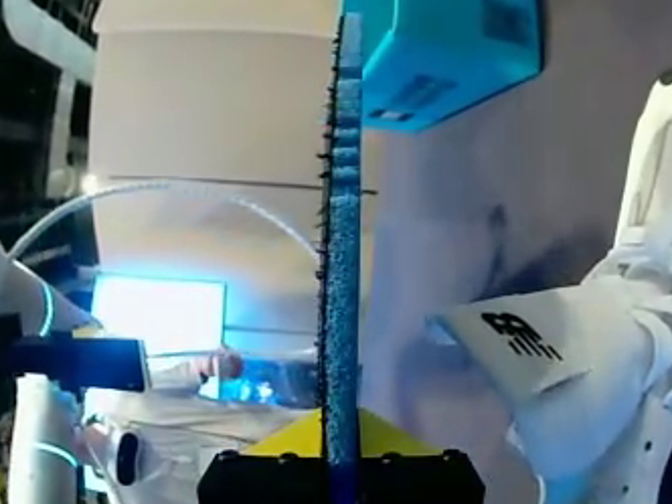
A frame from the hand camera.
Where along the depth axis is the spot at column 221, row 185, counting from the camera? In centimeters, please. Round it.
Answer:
184
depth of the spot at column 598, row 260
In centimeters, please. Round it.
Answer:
26
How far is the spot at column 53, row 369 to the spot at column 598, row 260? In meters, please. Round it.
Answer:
0.33
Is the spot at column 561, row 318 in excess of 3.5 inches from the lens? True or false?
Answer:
true
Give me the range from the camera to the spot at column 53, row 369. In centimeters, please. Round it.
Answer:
15
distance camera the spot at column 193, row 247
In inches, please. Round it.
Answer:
76
